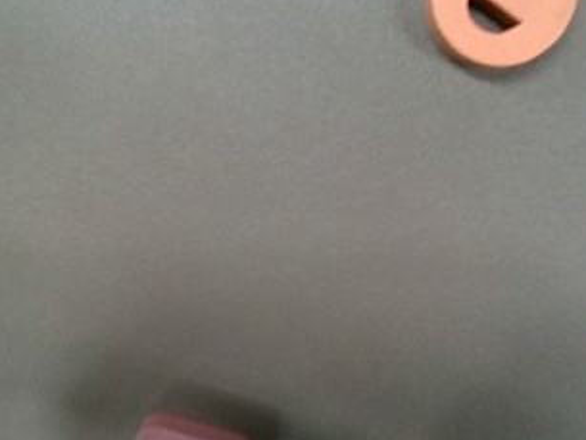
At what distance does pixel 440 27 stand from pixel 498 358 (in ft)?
0.217

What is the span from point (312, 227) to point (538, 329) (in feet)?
0.164

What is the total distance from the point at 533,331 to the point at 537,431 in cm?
2.1

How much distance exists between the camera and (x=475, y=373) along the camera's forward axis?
0.153 metres

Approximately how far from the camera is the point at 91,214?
150 millimetres

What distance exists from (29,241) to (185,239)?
33mm

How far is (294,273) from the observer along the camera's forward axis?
151 millimetres

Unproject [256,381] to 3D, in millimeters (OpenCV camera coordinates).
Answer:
(-8, 34, 154)

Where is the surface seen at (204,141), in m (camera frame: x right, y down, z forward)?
(-0.018, -0.016, 0.148)

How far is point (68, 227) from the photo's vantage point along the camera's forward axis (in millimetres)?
150

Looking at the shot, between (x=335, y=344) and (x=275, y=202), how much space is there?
0.104 feet

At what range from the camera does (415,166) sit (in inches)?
5.81

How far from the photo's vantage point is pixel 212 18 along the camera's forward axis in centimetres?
14.5

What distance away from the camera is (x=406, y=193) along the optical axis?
0.486ft

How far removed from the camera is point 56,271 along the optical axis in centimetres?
15.1

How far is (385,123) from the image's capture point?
0.147 metres

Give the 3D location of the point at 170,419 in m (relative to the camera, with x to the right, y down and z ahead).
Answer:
(-0.026, 0.042, 0.152)

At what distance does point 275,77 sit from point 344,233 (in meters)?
0.033
